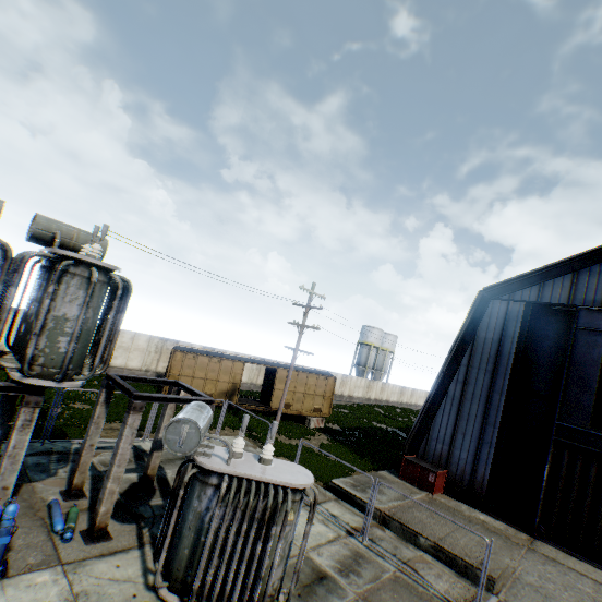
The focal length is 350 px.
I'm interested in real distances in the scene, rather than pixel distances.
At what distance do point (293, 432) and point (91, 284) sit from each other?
1950cm

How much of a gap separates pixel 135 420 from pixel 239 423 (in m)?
14.2

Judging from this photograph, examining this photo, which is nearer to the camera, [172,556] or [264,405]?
[172,556]

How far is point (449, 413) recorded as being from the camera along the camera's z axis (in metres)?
18.6

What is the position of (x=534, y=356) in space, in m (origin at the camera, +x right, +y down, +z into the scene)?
(11.78, 2.83, 17.09)

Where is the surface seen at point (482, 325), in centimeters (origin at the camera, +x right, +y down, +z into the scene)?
(993, 141, 1870)

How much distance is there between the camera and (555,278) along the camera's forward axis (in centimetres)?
1704

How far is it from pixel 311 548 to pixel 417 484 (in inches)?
346

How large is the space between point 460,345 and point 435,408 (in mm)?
3812

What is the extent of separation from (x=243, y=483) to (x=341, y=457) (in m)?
15.1

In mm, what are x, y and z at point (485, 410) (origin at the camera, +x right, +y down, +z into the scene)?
(9518, 5693, 17439)

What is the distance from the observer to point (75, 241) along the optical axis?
993cm

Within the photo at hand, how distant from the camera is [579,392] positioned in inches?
592

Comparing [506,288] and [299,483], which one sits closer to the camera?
[299,483]

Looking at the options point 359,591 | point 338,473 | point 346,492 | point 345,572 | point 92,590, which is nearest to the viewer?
point 92,590

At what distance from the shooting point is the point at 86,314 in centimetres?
793

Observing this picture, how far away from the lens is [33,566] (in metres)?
7.36

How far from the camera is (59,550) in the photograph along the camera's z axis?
315 inches

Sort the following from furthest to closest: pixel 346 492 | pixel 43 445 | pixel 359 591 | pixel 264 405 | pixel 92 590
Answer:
pixel 264 405
pixel 346 492
pixel 43 445
pixel 359 591
pixel 92 590

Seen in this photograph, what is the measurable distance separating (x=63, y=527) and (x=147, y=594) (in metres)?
2.94

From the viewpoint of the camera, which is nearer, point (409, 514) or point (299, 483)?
point (299, 483)

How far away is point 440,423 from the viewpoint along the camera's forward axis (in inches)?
738

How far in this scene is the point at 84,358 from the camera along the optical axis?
26.7 ft
